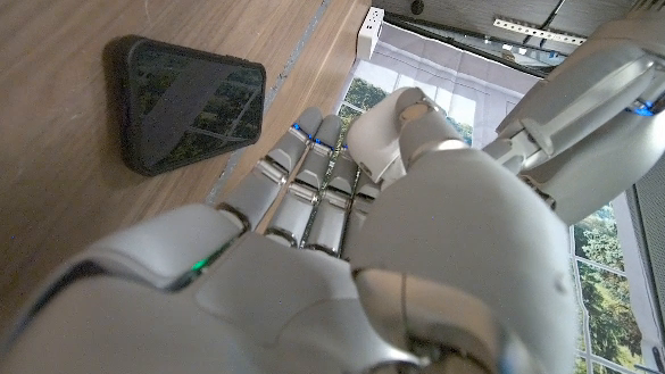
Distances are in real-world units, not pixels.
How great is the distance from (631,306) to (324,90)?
2.602 feet

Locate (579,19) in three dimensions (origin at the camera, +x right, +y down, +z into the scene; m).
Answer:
(1.392, -0.870, 1.398)

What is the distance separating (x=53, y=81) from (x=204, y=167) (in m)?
0.131

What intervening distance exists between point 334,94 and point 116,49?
54.4 cm

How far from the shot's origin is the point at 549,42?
1.512m

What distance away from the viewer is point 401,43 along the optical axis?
2.860 ft

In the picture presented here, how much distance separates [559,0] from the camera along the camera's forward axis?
135.7 centimetres

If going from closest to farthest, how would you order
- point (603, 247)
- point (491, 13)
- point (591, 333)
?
1. point (591, 333)
2. point (603, 247)
3. point (491, 13)

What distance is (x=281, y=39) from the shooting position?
341 mm

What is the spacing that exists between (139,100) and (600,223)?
915 mm

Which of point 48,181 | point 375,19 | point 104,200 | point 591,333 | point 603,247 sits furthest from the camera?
point 375,19

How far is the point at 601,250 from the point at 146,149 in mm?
876

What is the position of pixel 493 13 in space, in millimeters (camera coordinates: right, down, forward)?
(965, -958, 1497)

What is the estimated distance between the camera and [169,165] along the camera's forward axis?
0.204m

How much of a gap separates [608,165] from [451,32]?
71.82 inches

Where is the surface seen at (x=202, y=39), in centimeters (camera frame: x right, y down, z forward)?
(-11.0, -11.6, 22.1)

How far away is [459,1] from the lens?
1506mm

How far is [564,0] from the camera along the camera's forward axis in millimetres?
1349

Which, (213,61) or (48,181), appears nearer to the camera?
(48,181)

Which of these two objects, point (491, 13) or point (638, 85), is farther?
point (491, 13)

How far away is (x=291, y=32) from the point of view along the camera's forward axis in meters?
0.364

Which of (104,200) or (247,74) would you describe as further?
(247,74)

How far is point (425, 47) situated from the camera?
87.8cm
